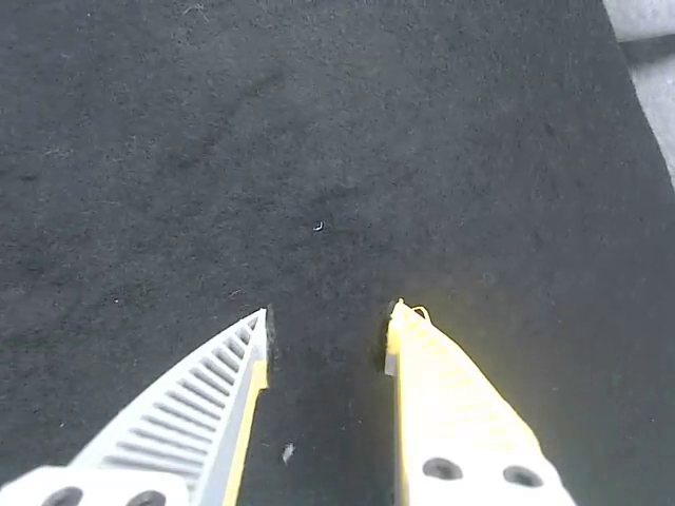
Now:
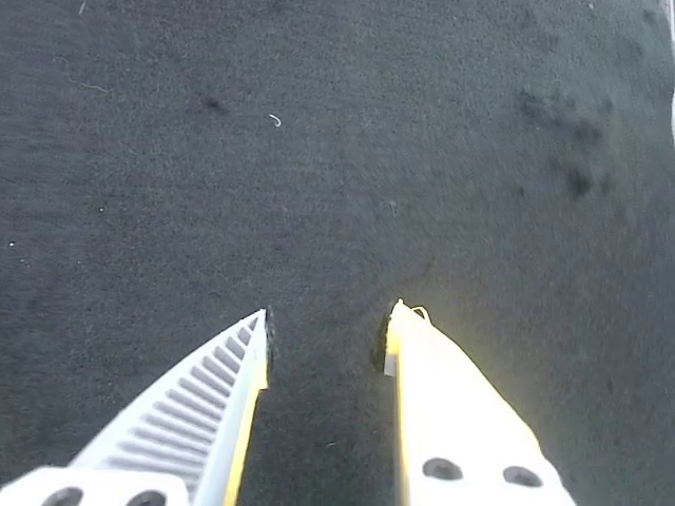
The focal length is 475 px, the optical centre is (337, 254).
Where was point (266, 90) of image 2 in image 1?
out of view
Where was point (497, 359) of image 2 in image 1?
[366, 153]
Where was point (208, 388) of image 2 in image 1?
on the gripper
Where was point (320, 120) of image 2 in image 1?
out of view
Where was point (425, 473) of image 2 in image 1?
on the gripper
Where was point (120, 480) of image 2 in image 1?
on the gripper
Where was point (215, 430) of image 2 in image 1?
on the gripper
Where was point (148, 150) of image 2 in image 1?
out of view
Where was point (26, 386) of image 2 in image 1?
out of view
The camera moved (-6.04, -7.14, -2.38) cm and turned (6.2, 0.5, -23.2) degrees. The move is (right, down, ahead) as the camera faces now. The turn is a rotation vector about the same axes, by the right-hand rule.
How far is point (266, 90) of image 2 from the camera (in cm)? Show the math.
In image 1: out of view, so can't triangulate
Depth ~ 23.2 cm
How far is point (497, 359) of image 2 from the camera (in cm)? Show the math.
In image 1: (366, 153)
Lens distortion: small
With the camera's turn undone = (366, 153) rotated by (-6.2, -0.5, 23.2) degrees = (388, 223)
Disparity in y = 223 - 359 = -136 px
Pixels from centre = 223 - 254 = -31 px
Depth = (focal length * move down - pixels from centre * move ahead) / disparity = (475 * (-7.14) - (-31) * (-2.38)) / (-136) = (-3391.5 - 73.78) / (-136) = -3465.28 / (-136) = 25.5 cm
